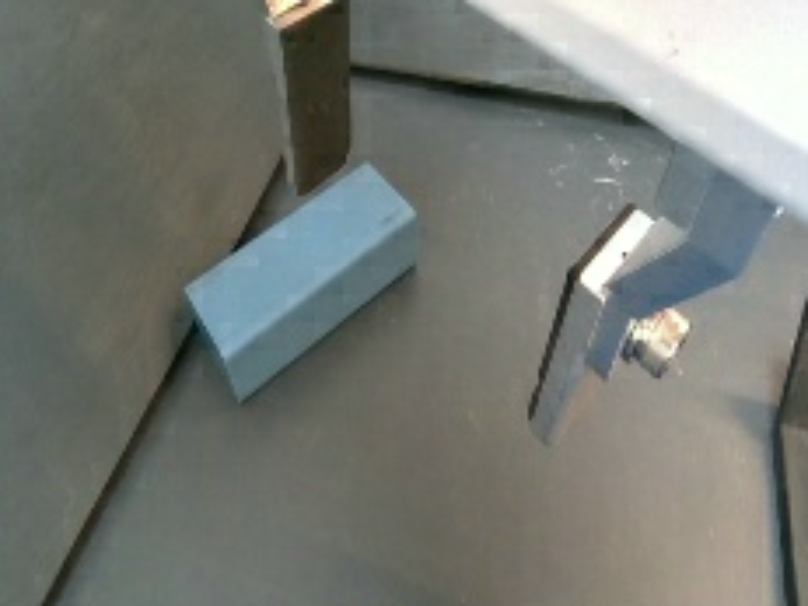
Q1. Length of the block @ x=295, y=281? Give it in m.
A1. 0.100 m.

Q2. Give the depth of the block @ x=295, y=281 relative to the camera. Give it in m.
A2. I'd say 0.236 m.

